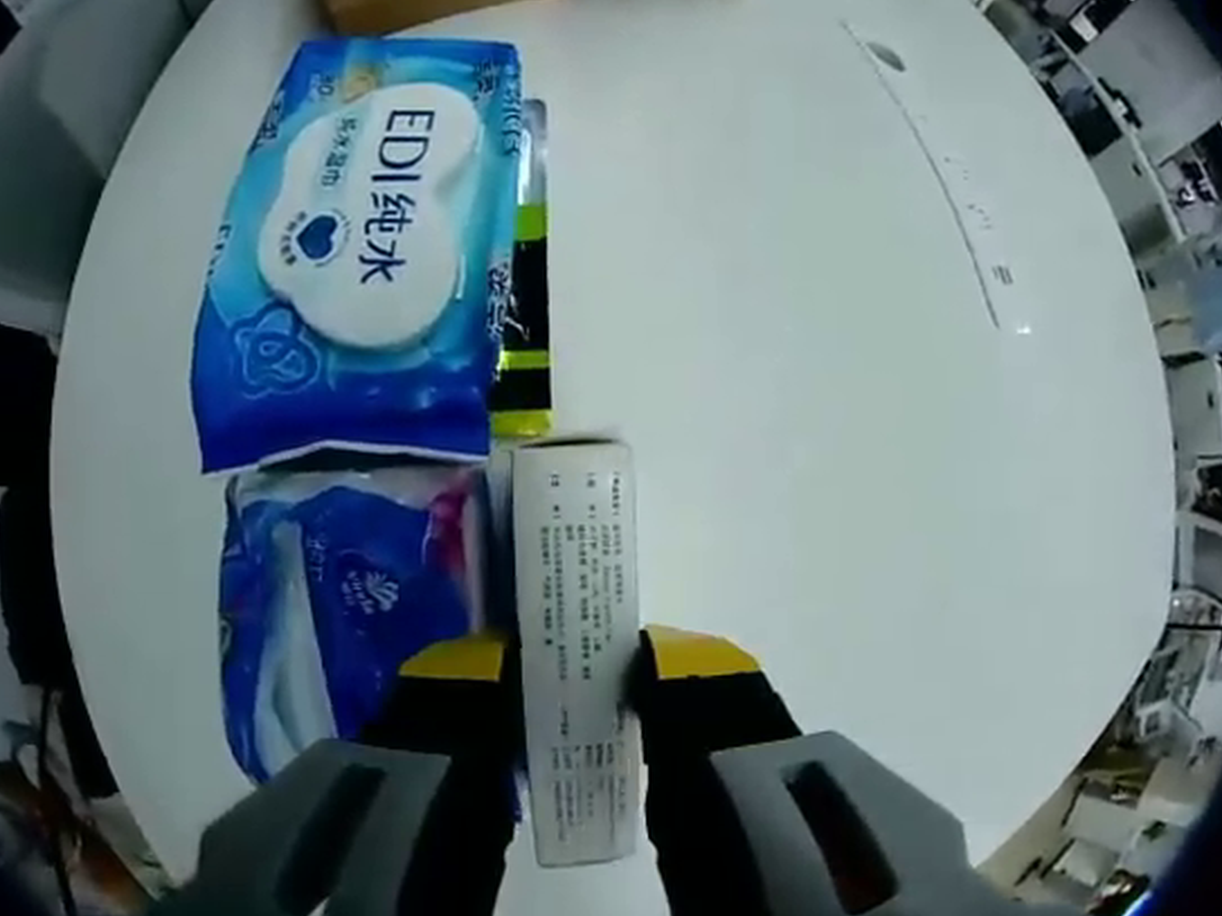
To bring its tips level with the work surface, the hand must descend 3.4 centimeters.
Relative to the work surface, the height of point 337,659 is 6.3 centimeters.
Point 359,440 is 4.2 centimeters above the work surface.
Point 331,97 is 4.1 centimeters above the work surface.
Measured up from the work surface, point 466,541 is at 3.8 centimeters.
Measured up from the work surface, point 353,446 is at 4.2 centimeters.
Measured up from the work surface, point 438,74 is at 4.0 centimeters.
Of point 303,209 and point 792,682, point 303,209 is higher.
